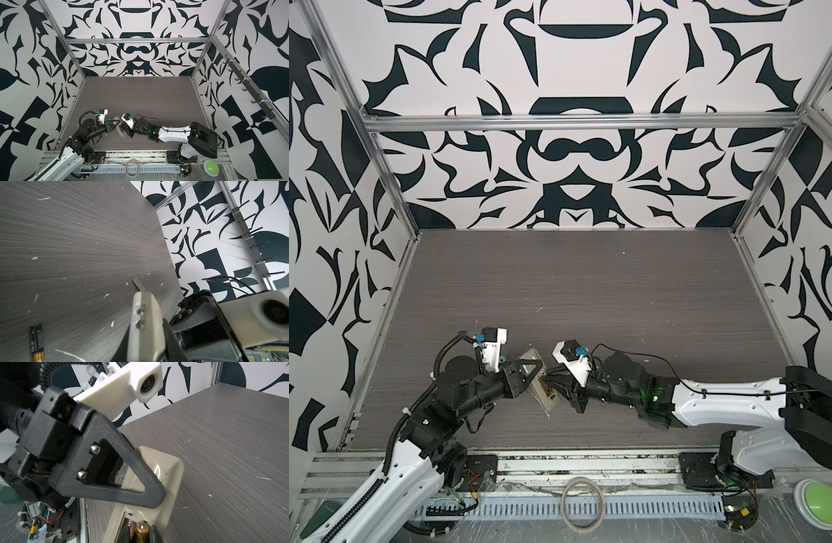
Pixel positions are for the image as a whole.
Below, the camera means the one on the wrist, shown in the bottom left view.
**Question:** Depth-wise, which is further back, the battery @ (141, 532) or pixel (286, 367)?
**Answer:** pixel (286, 367)

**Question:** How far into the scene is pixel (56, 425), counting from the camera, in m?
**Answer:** 0.083 m

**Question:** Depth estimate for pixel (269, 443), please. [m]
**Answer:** 0.324 m

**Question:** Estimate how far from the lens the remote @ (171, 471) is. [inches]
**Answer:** 4.0 in

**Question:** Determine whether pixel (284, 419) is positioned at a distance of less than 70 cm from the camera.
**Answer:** yes

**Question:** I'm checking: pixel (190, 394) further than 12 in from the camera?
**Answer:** yes

